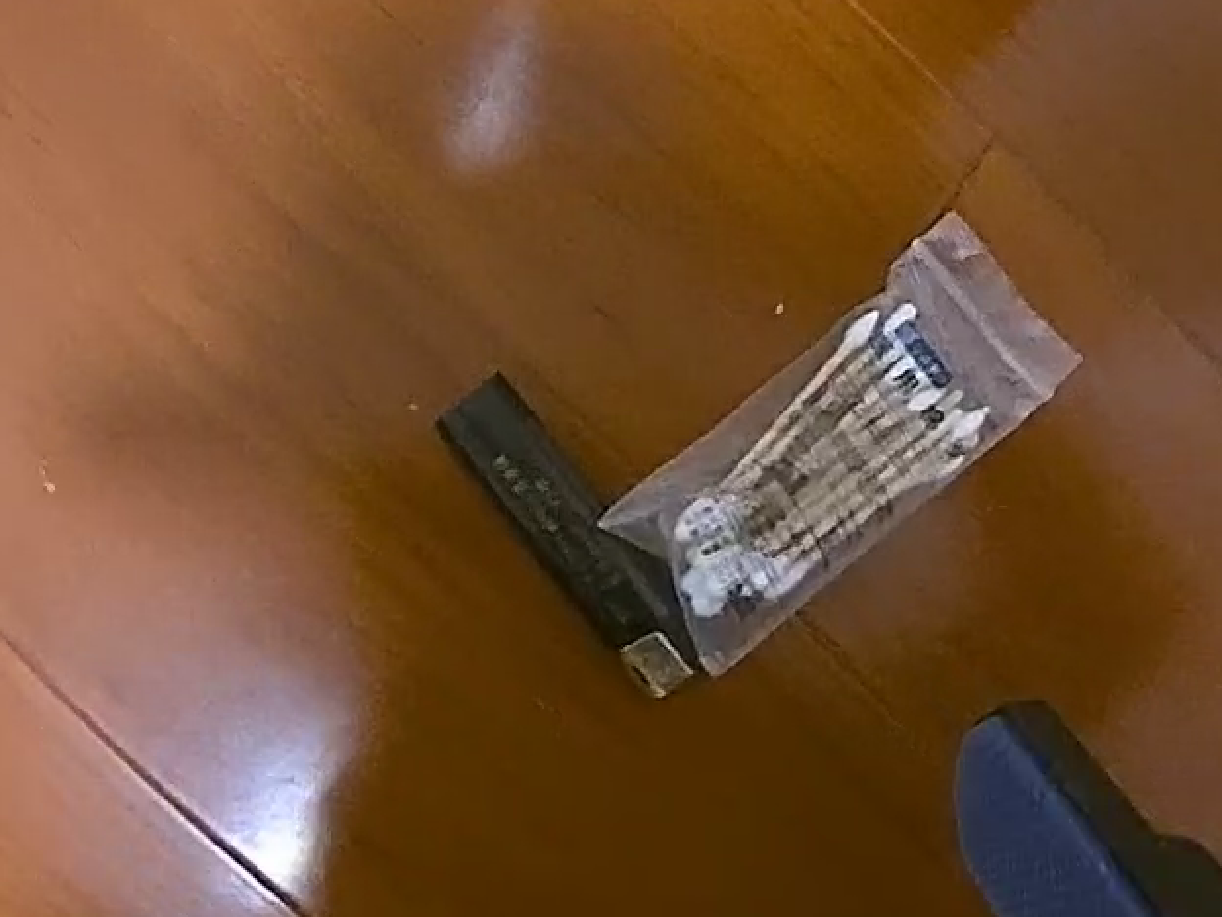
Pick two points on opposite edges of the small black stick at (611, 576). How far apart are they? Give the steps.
Physical size ≈ 8.6 cm
Edges: (467, 396), (693, 679)
Size in the image = √((693 − 467)² + (679 − 396)²) = 362 px
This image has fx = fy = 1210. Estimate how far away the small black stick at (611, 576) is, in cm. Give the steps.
Depth = focal length × physical size ÷ size in the image = 1210 × 8.6 ÷ 362 = 28.7 cm
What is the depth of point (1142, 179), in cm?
31.0
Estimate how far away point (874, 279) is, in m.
0.304
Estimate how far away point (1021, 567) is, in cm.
29.4
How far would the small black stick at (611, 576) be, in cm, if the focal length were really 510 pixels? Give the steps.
Depth = focal length × physical size ÷ size in the image = 510 × 8.6 ÷ 362 = 12.1 cm
